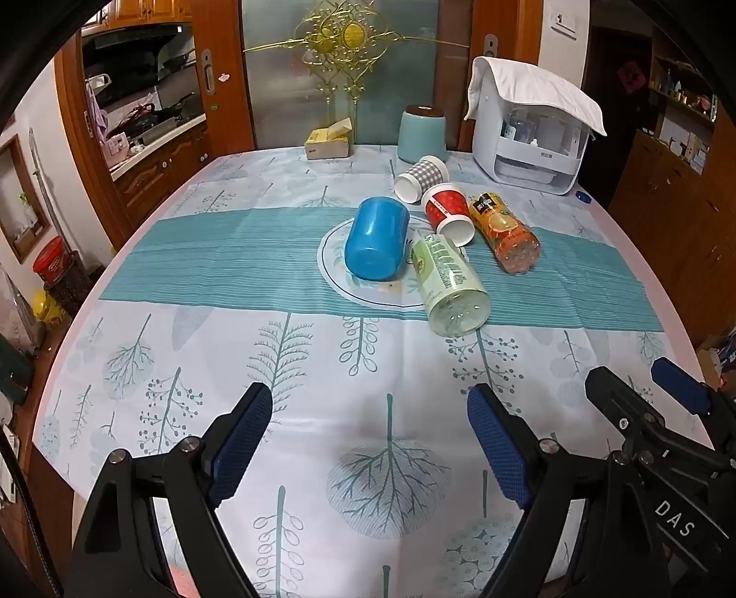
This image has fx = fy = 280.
* **the green-label bottle at (453, 283) range from camera (millimeters):** 250
* **sensor-to-white towel-covered organiser at (534, 138) distance (millimeters):** 454
* **lens-to-tissue box at (329, 140) distance (millimeters):** 572
* **which nearer the grey checked paper cup at (422, 178) vs the orange juice bottle at (506, 232):** orange juice bottle
* **deeper of the light blue canister at (422, 134) and the blue plastic cup at (377, 238):** light blue canister
* **range offset the red paper cup at (449, 213) behind the spot at (365, 533) (millimeters):** 180
* **the tablecloth at (322, 368) range from camera (millimeters):** 266
* **camera range to the spot at (524, 306) (millimeters):** 317
